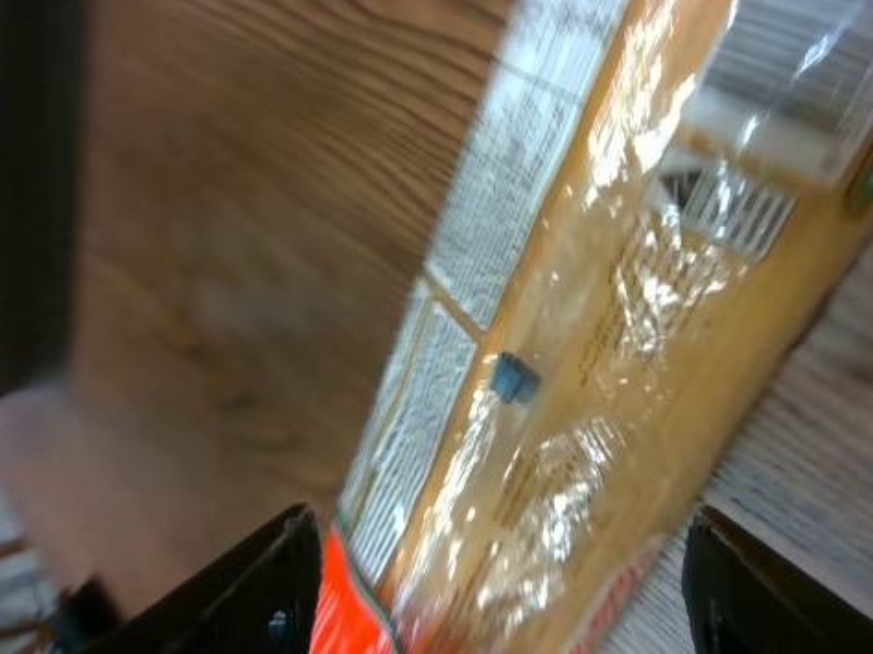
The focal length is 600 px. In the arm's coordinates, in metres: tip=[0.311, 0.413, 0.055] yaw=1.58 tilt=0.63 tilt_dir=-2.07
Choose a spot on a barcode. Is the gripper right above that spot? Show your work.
Barcode: pixel (818, 46)
Going straight down, the gripper lands at: (581, 475)
Offset right in the picture ≈ 0.039 m
Offset up in the picture ≈ 0.076 m
Picture right, in the arm's axes = (cos(yaw), sin(yaw)) = (cos(1.58), sin(1.58)) = (-0.009, 1.000)
Picture up, in the arm's axes = (-sin(yaw), cos(yaw)) = (-1.000, -0.009)
Move = offset right · picture right + offset up · picture up = 0.039 · (-0.009, 1.000) + 0.076 · (-1.000, -0.009) = (-0.076, 0.038) m
Goal = tip + move = (0.311, 0.413) + (-0.076, 0.038) = (0.235, 0.451) m
Length of the move = √((-0.076)² + 0.038²) = 0.085 m
Lined up (within 0.02 m)? 0.085 ≥ 0.02, so no
